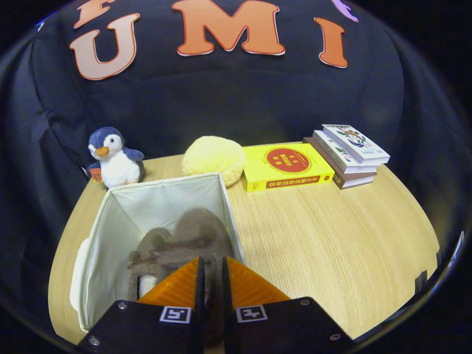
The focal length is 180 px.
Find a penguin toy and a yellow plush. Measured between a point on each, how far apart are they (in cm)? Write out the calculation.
Penguin toy: at (120, 163), depth ≈ 43.3 cm
Yellow plush: at (213, 153), depth ≈ 40.1 cm
Gap across the image ≈ 24.7 cm
Depth gap = 43.3 − 40.1 = 3.2 cm
Straight-line distance = √(gap across the image² + depth gap²) = √(24.7² + 3.2²) = 24.9 cm
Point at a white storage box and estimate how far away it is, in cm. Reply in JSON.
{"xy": [144, 206], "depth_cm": 30.2}
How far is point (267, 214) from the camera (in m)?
0.39
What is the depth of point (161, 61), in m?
0.44
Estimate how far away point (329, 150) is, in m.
0.48
